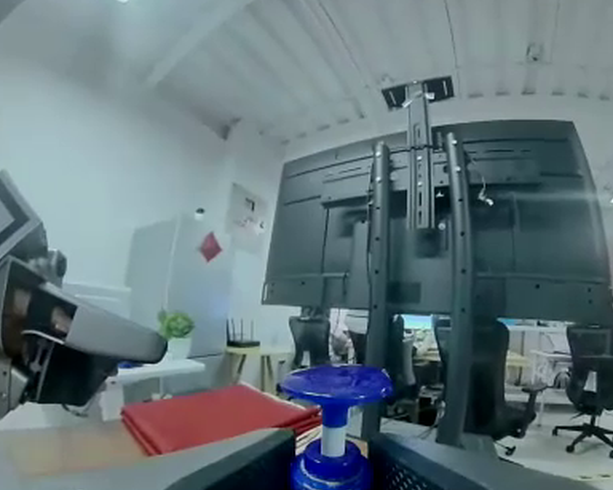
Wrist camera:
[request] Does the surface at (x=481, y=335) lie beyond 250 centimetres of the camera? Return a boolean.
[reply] false
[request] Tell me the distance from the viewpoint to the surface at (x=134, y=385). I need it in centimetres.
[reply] 109.6 centimetres
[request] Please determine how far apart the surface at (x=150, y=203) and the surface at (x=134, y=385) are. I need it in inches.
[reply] 55.9 inches
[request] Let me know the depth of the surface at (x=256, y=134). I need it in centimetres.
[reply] 281.3 centimetres
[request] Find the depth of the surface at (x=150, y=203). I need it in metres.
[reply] 1.916 metres
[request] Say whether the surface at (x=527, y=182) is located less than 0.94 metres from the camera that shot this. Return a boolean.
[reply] true
